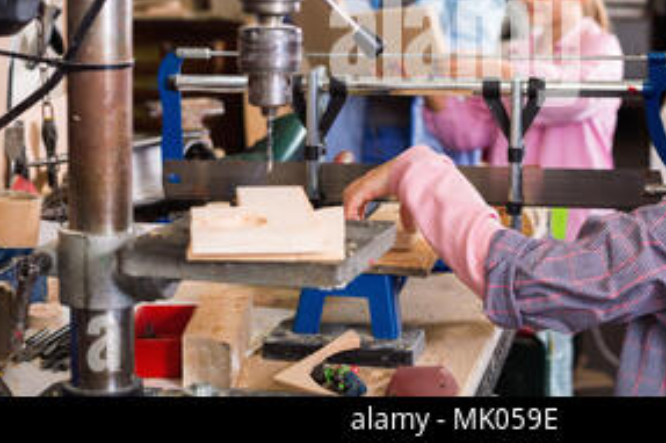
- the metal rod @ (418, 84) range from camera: 2.13 m
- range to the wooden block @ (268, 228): 1.55 m
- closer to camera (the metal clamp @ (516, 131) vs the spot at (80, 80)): the spot at (80, 80)
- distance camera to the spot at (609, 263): 1.65 m
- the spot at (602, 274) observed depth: 1.65 m
